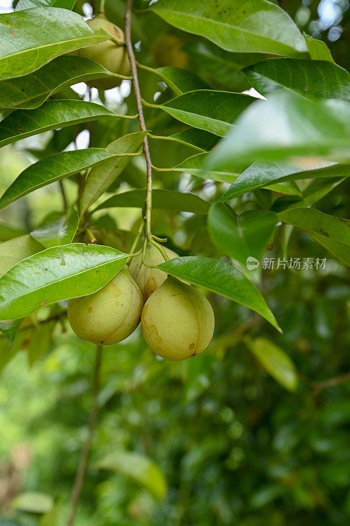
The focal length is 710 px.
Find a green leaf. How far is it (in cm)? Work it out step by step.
Position in the image: (219, 281)
Endpoints: (172, 259), (278, 325)
Size in pixels = sqrt((278 - 172)**2 + (325 - 259)**2) = 125 px
True size ~ 9.0 cm
Depth = focal length * true size / size in pixels = 710 * 9.0 / 125 = 51.1 cm
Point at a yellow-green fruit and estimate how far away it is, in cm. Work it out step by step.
Position in the image: (177, 321)
Endpoints: (172, 277), (181, 359)
Size in pixels = sqrt((181 - 172)**2 + (359 - 277)**2) = 82 px
True size ~ 6.3 cm
Depth = focal length * true size / size in pixels = 710 * 6.3 / 82 = 54.5 cm
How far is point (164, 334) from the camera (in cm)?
53.8
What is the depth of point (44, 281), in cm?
50.6
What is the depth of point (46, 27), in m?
0.566
